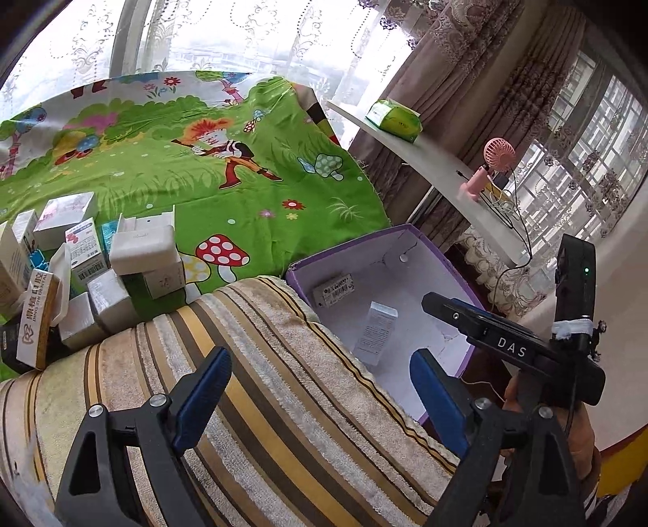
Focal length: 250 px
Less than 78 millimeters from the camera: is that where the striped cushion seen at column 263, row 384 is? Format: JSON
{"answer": false}

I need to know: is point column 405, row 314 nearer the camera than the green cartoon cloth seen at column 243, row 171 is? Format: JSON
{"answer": false}

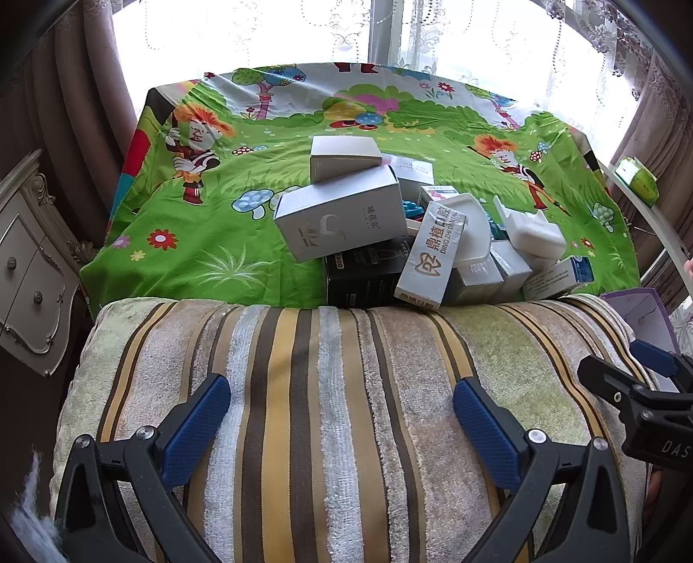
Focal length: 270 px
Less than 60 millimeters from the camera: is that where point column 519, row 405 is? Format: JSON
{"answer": false}

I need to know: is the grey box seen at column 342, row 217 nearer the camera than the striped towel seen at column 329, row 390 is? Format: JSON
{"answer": false}

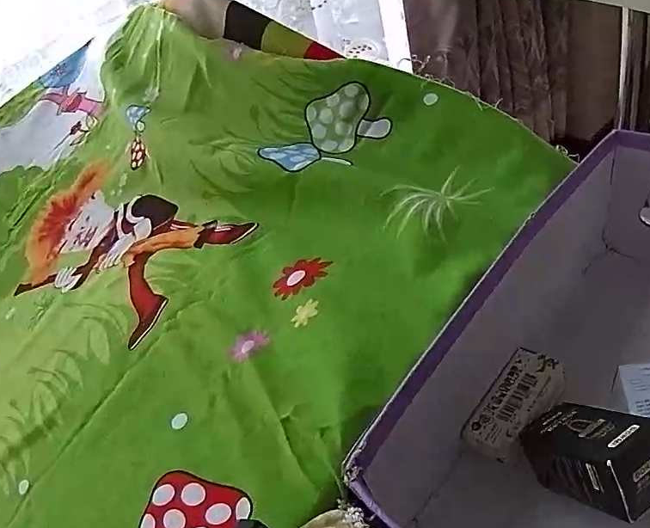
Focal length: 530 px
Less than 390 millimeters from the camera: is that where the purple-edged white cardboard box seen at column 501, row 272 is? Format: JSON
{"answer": true}

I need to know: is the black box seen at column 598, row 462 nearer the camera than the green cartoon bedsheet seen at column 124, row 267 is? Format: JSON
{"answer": true}

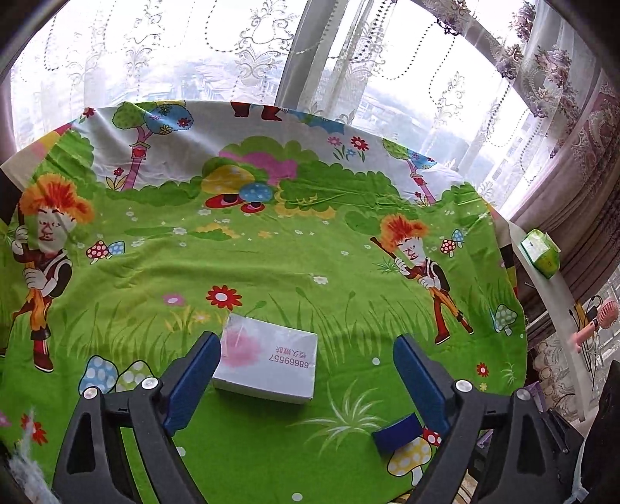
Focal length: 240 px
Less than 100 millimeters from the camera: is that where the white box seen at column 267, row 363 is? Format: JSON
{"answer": false}

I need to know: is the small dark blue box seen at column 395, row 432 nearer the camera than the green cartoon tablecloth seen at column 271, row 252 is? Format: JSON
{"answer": true}

